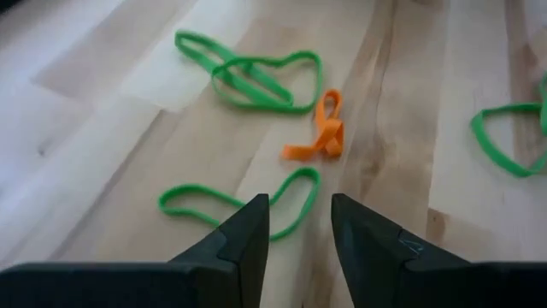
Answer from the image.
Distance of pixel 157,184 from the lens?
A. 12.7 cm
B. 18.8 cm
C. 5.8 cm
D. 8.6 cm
A.
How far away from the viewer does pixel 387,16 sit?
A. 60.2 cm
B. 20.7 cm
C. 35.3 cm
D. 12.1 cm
B.
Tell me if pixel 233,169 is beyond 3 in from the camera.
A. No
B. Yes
B.
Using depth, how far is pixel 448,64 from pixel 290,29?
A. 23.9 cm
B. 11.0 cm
B.
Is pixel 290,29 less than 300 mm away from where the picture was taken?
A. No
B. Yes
B.
